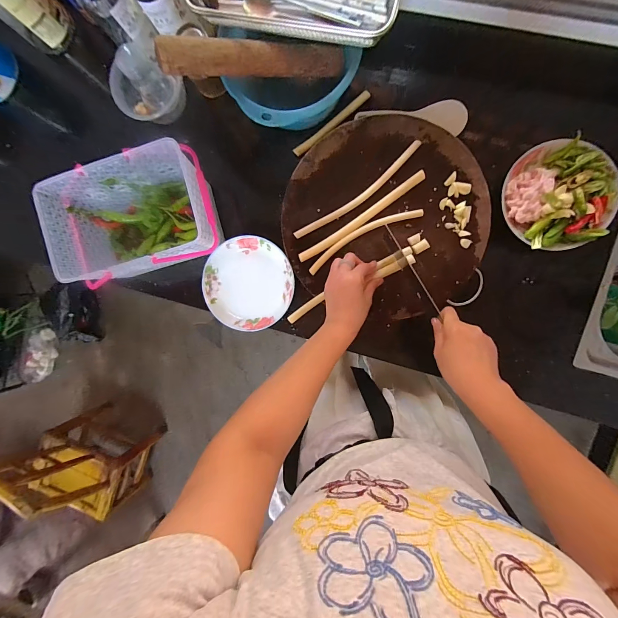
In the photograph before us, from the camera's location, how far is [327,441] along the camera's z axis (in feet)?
1.415

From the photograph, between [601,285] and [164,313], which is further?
[164,313]

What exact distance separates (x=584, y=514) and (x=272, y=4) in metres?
0.730

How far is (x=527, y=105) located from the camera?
552 millimetres

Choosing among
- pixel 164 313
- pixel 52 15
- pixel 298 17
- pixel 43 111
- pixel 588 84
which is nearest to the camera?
pixel 298 17

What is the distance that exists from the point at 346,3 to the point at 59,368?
1895mm

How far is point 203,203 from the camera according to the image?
50.3cm

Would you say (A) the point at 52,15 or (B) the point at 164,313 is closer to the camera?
(A) the point at 52,15

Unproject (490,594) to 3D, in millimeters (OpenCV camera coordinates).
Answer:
(111, 175, 184)

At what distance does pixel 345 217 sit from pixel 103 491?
4.618ft

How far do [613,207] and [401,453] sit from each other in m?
0.526

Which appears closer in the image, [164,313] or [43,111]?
[43,111]

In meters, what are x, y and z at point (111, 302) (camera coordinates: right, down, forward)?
(-0.964, -0.030, 1.461)

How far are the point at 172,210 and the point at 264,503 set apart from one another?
0.491 meters

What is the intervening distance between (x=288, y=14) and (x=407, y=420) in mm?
614

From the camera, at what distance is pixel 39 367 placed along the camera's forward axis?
1.483 meters

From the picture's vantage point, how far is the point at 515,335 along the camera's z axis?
54.6 centimetres

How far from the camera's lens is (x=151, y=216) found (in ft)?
1.713

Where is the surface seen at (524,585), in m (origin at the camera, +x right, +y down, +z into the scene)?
(0.137, 0.176, 0.191)

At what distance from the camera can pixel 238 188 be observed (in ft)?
2.236

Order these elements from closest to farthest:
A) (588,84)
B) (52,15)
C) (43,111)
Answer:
(588,84) → (52,15) → (43,111)

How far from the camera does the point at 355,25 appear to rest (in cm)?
43.0

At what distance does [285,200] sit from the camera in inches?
21.36
